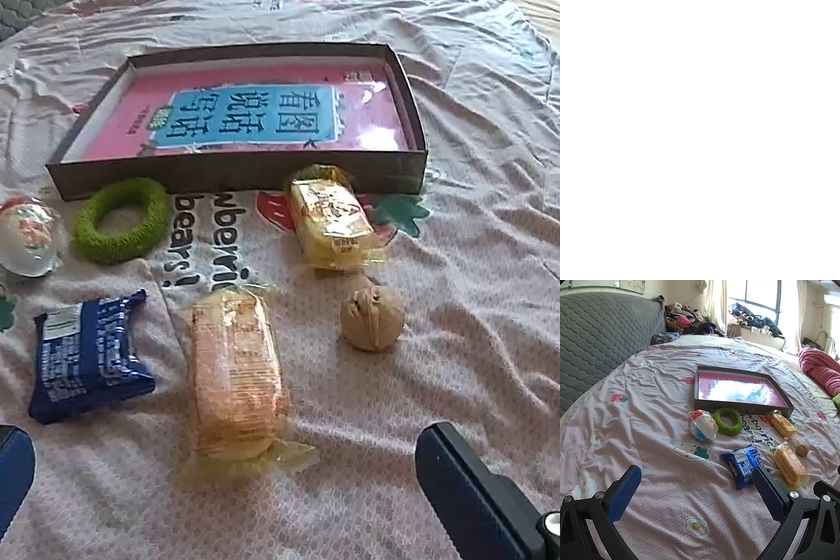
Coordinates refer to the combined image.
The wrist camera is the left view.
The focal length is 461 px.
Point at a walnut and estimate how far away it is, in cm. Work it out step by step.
Location: (371, 323)
Endpoints: (356, 349), (386, 289)
Size in pixels = sqrt((386 - 356)^2 + (349 - 289)^2) = 67 px
Physical size ≈ 3.3 cm
Distance = focal length * physical size / size in pixels = 461 * 3.3 / 67 = 22.7 cm
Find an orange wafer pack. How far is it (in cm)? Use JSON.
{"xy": [236, 371], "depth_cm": 19.4}
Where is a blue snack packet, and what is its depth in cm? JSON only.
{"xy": [88, 354], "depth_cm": 22.9}
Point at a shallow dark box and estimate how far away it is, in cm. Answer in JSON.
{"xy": [233, 181], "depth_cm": 34.2}
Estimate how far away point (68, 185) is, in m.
0.366
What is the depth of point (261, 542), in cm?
16.9
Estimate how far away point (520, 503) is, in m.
0.070
